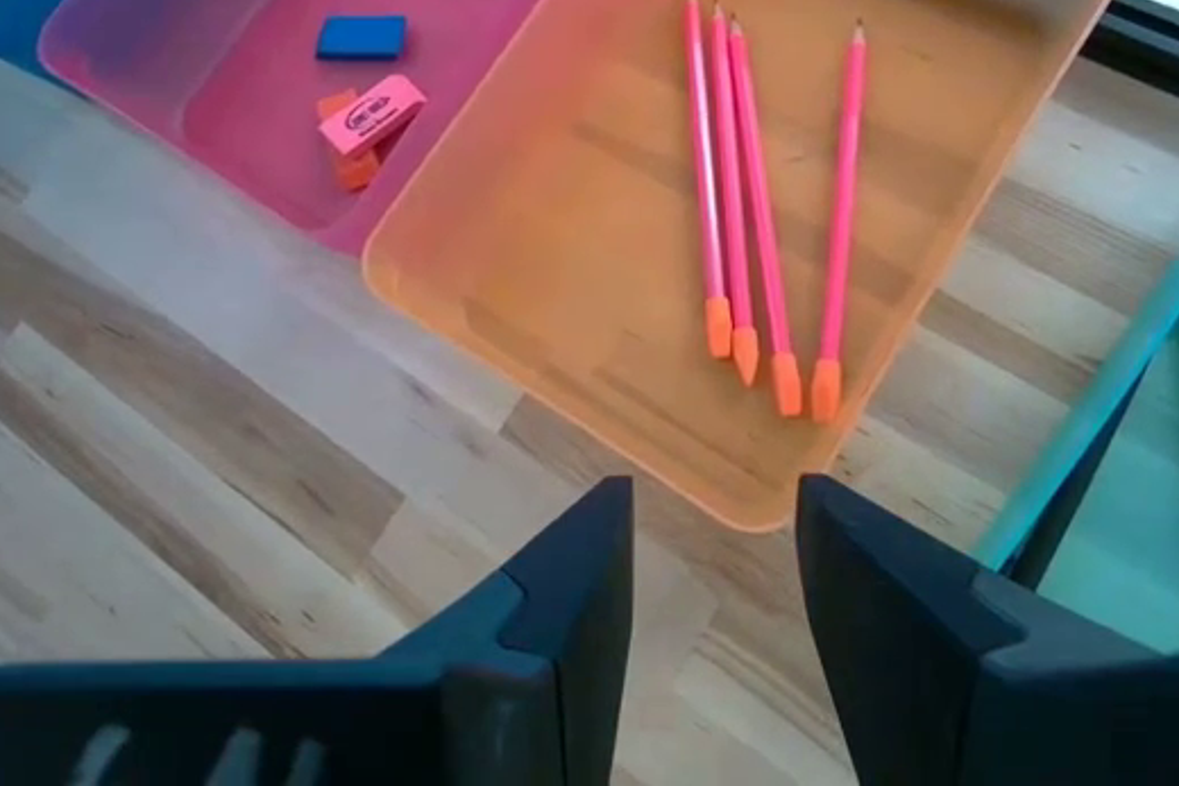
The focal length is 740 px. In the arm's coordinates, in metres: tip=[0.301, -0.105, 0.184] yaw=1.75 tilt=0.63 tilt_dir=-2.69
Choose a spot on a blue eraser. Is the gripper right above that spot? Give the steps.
Blue eraser: at (359, 37)
Going straight down, the gripper lands at: (771, 541)
Error right in the picture: about -0.196 m
Error up in the picture: about 0.250 m
Picture right, in the arm's axes = (cos(yaw), sin(yaw)) = (cos(1.75), sin(1.75)) = (-0.178, 0.984)
Picture up, in the arm's axes = (-sin(yaw), cos(yaw)) = (-0.984, -0.178)
Move = error right * picture right + error up * picture up = -0.196 * (-0.178, 0.984) + 0.250 * (-0.984, -0.178) = (-0.211, -0.237) m
Goal = tip + move = (0.301, -0.105) + (-0.211, -0.237) = (0.090, -0.342) m
Distance to move = sqrt((-0.211)^2 + (-0.237)^2) = 0.317 m
Lined up (within 0.02 m)? 0.317 >= 0.02, so no
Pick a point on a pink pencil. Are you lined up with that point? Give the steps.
Pink pencil: at (853, 103)
Going straight down, the gripper lands at: (771, 541)
Error right in the picture: about 0.043 m
Error up in the picture: about 0.189 m
Picture right, in the arm's axes = (cos(yaw), sin(yaw)) = (cos(1.75), sin(1.75)) = (-0.178, 0.984)
Picture up, in the arm's axes = (-sin(yaw), cos(yaw)) = (-0.984, -0.178)
Move = error right * picture right + error up * picture up = 0.043 * (-0.178, 0.984) + 0.189 * (-0.984, -0.178) = (-0.194, 0.009) m
Goal = tip + move = (0.301, -0.105) + (-0.194, 0.009) = (0.107, -0.096) m
Distance to move = sqrt((-0.194)^2 + 0.009^2) = 0.194 m
Lined up (within 0.02 m)? 0.194 >= 0.02, so no
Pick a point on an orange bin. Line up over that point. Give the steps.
Orange bin: at (536, 238)
Going straight down, the gripper lands at: (771, 541)
Error right in the picture: about -0.102 m
Error up in the picture: about 0.137 m
Picture right, in the arm's axes = (cos(yaw), sin(yaw)) = (cos(1.75), sin(1.75)) = (-0.178, 0.984)
Picture up, in the arm's axes = (-sin(yaw), cos(yaw)) = (-0.984, -0.178)
Move = error right * picture right + error up * picture up = -0.102 * (-0.178, 0.984) + 0.137 * (-0.984, -0.178) = (-0.117, -0.125) m
Goal = tip + move = (0.301, -0.105) + (-0.117, -0.125) = (0.184, -0.230) m
Distance to move = sqrt((-0.117)^2 + (-0.125)^2) = 0.171 m
Lined up before the move (within 0.02 m)? 0.171 >= 0.02, so no
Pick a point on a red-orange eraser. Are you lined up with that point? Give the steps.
Red-orange eraser: at (359, 166)
Going straight down, the gripper lands at: (771, 541)
Error right in the picture: about -0.189 m
Error up in the picture: about 0.178 m
Picture right, in the arm's axes = (cos(yaw), sin(yaw)) = (cos(1.75), sin(1.75)) = (-0.178, 0.984)
Picture up, in the arm's axes = (-sin(yaw), cos(yaw)) = (-0.984, -0.178)
Move = error right * picture right + error up * picture up = -0.189 * (-0.178, 0.984) + 0.178 * (-0.984, -0.178) = (-0.142, -0.218) m
Goal = tip + move = (0.301, -0.105) + (-0.142, -0.218) = (0.159, -0.323) m
Distance to move = sqrt((-0.142)^2 + (-0.218)^2) = 0.260 m
Lined up (within 0.02 m)? 0.260 >= 0.02, so no
